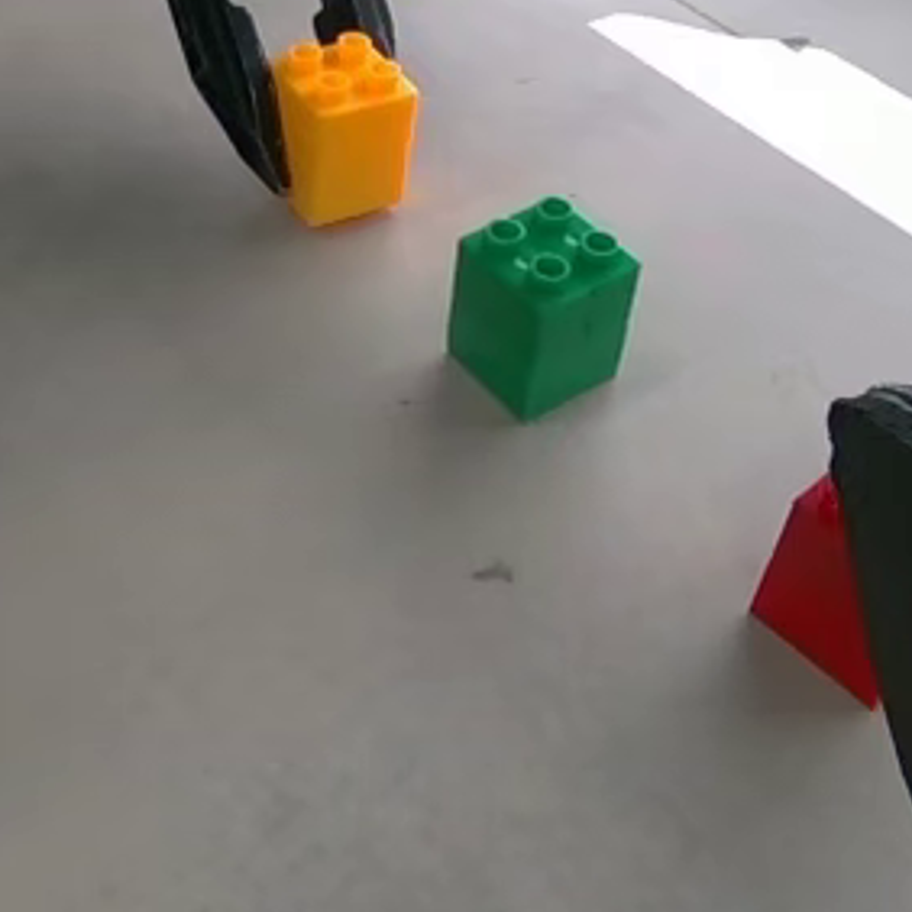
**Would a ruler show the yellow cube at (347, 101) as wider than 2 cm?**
yes

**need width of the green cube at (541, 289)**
Roughly 4.7 cm.

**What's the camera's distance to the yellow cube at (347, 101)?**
I'd estimate 32.8 cm.

